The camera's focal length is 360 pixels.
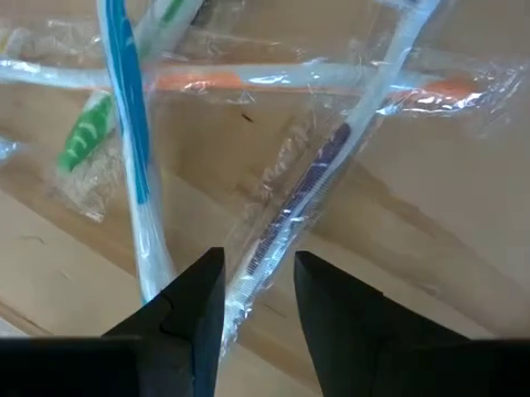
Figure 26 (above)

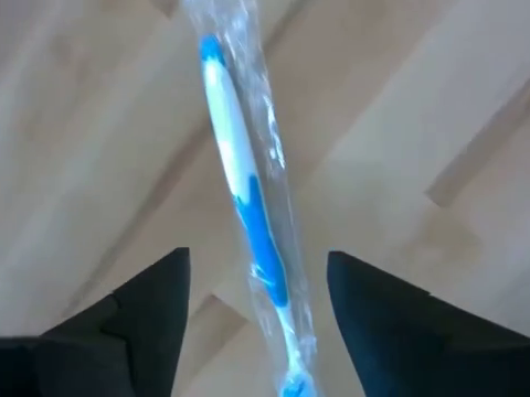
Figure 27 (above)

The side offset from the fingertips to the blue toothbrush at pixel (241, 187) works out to 0.2 in left.
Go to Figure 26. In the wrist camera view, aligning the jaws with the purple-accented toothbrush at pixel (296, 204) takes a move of 0.6 in right and 0.3 in up.
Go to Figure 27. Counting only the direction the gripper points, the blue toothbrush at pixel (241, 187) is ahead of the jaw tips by 1.8 in.
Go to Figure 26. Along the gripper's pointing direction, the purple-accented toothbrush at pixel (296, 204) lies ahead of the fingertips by 1.2 in.
